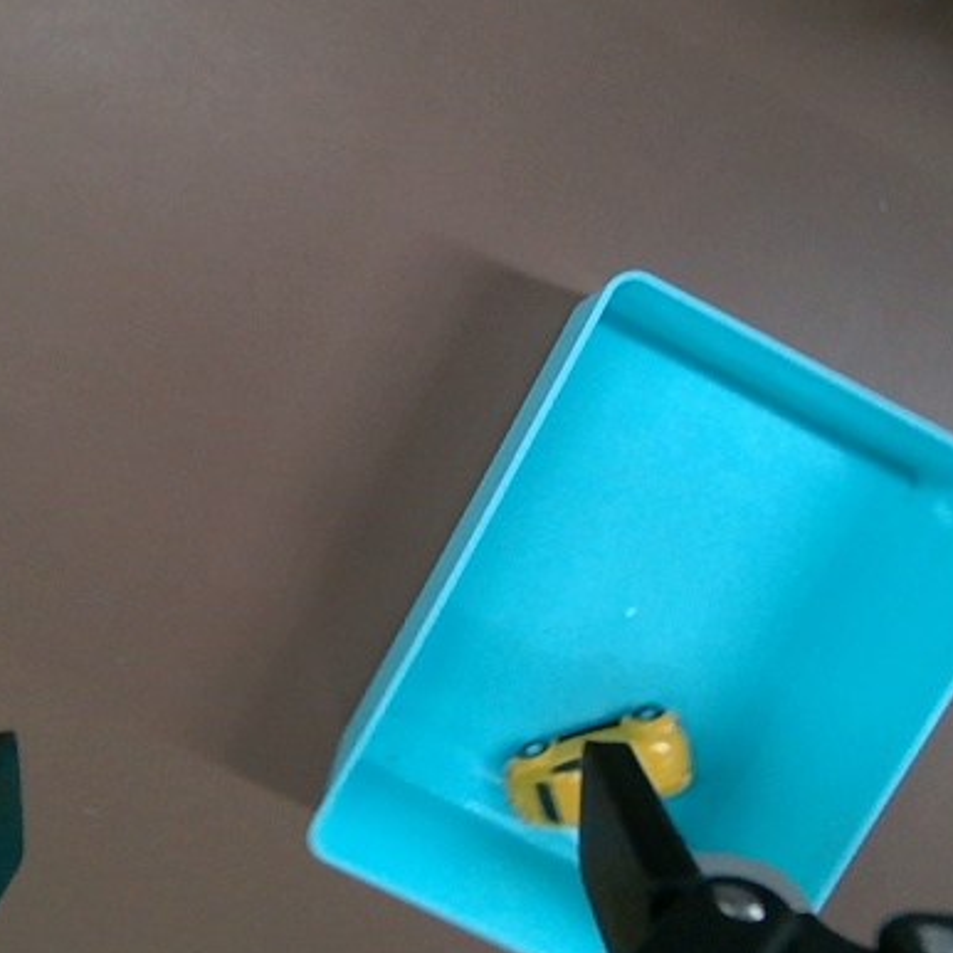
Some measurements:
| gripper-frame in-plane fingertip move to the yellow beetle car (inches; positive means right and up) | +4, -7 |
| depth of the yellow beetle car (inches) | 21 |
